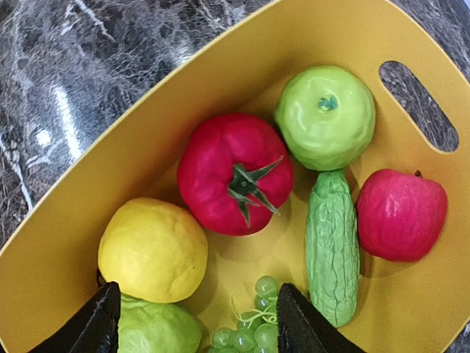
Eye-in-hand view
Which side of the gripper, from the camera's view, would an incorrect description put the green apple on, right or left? left
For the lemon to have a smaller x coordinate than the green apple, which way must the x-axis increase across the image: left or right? right
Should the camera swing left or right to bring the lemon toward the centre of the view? left
